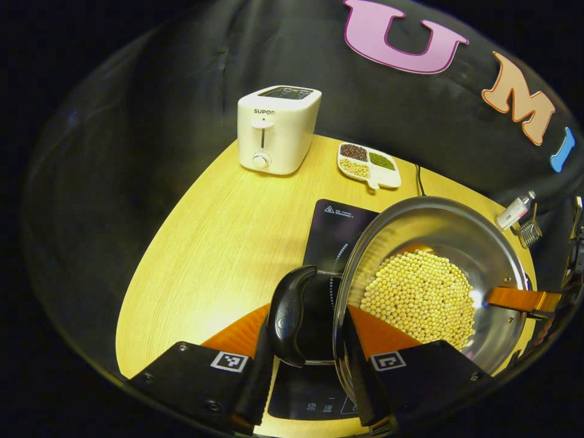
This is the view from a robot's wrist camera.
### Given the white two-slot toaster at column 278, row 129 and the black induction cooktop at column 334, row 228, return the one closer to the camera.
black induction cooktop

### Range to the black side handle at column 288, row 313? In cm, please. Roughly is fine. Number only.
10

### the shiny steel pot at column 443, row 243 vs the point at column 421, row 174, which is further away
point at column 421, row 174

### What's the depth to the point at column 422, row 104? In cm, please. Roughly is fine. Number only.
35

### In this image, which is closer: the point at column 199, row 349 or the point at column 184, row 142?
point at column 199, row 349

### When you look at this photo, can you tell me which of the two, the point at column 173, row 140 or the point at column 238, row 227, is positioned farther away from the camera that took it?
point at column 173, row 140

### What depth would a depth sensor at the camera report for the point at column 234, row 354? In cm, please. Roughly is fine. Number only.
6

### How far apart are the shiny steel pot at column 443, row 243 and the point at column 421, row 174 in real space, point to point? In cm, please. Roughly is fine. Number only.
37

